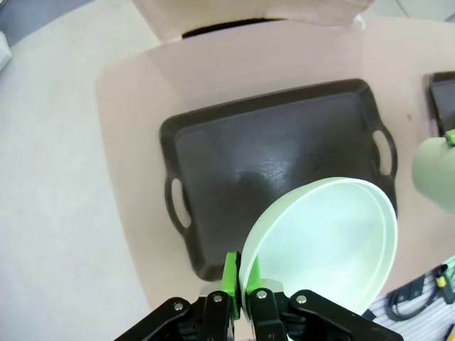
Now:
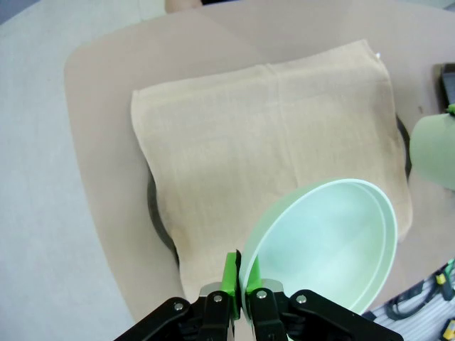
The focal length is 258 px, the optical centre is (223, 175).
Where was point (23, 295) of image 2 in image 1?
[42, 294]
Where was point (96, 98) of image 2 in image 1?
[120, 115]
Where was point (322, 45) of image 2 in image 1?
[310, 65]
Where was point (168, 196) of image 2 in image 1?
[178, 195]
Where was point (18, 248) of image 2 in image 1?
[40, 250]
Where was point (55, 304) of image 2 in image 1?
[74, 304]
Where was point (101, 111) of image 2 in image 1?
[124, 125]
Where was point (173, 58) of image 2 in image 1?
[182, 82]
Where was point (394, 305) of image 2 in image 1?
[393, 306]
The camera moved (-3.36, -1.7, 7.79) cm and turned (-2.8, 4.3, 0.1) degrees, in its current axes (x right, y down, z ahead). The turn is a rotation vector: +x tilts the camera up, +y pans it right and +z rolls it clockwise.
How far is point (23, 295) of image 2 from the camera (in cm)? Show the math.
In image 1: (42, 294)
Lens distortion: too large to triangulate
Depth ≈ 104.2 cm
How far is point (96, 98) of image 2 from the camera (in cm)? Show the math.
In image 1: (120, 115)
Lens distortion: too large to triangulate
Depth ≈ 33.7 cm
